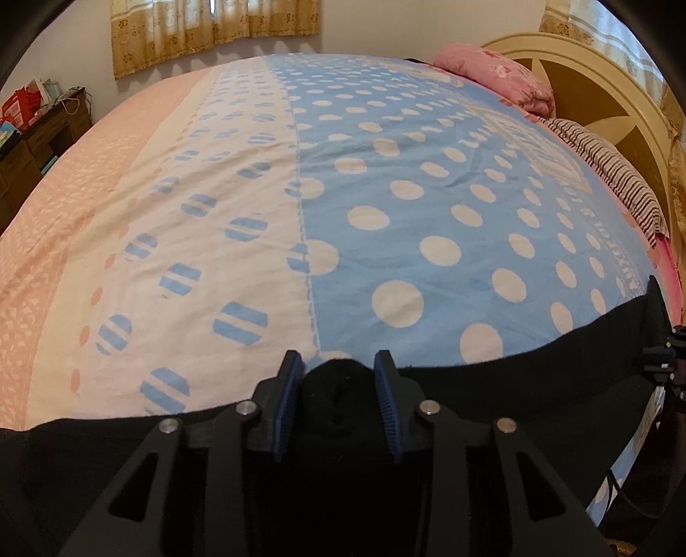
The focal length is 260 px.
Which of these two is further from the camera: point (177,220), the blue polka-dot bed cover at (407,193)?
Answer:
the blue polka-dot bed cover at (407,193)
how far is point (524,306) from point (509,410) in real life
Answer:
8.0 centimeters
